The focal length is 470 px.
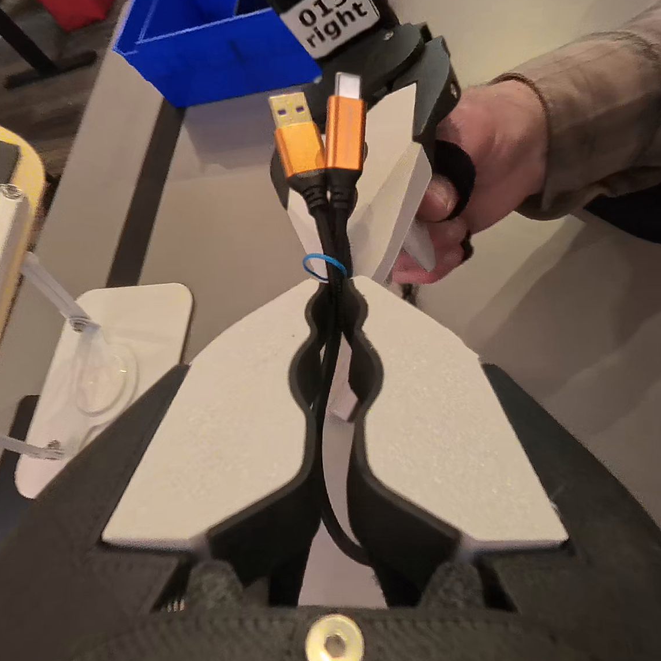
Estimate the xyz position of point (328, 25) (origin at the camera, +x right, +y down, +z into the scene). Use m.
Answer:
(-0.001, -0.148, 0.222)

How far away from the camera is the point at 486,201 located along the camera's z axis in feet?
0.83

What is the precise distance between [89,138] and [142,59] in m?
0.18

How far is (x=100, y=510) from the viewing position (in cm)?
6.8

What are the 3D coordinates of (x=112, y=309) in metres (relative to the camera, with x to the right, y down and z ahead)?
(-0.241, -0.025, 0.519)

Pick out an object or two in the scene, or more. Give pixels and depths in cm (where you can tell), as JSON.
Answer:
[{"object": "blue bin", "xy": [216, 10]}, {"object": "USB-C plug", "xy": [344, 124], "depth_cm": 13.3}, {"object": "USB-A plug", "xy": [294, 130], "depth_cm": 13.4}, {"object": "thin blue tie", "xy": [305, 265]}, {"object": "grey table", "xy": [534, 340], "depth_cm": 36.0}]

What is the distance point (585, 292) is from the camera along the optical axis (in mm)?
361

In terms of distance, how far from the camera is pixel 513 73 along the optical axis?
0.26m

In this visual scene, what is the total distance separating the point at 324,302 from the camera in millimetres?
117

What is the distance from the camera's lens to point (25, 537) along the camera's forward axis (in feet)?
0.21

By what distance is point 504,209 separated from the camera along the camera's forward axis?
0.27 m

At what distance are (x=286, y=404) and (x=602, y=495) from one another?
2.05 inches

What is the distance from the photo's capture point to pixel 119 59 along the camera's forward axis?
28.43 inches
